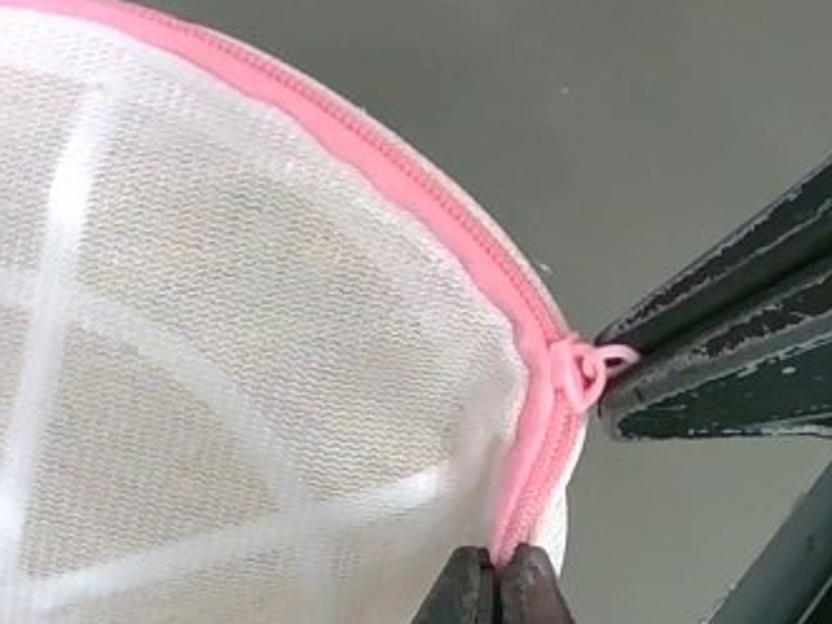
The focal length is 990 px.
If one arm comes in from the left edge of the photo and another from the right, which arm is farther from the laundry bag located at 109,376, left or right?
right
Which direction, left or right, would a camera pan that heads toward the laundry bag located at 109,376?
left
